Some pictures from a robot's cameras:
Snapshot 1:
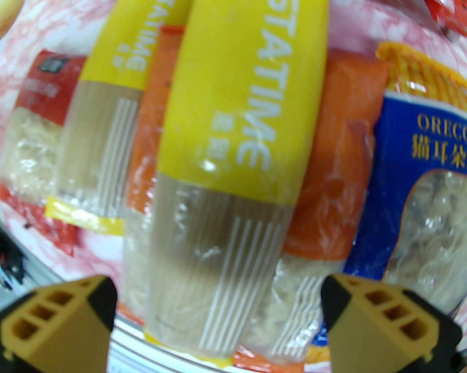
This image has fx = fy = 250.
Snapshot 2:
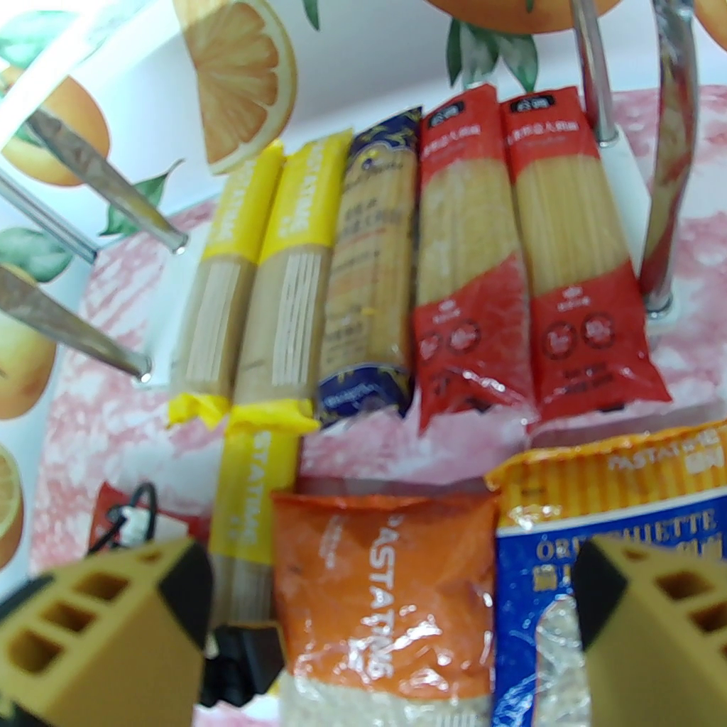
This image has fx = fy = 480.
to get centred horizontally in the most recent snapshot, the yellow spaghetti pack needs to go right.
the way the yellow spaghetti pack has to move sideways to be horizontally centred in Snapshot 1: right.
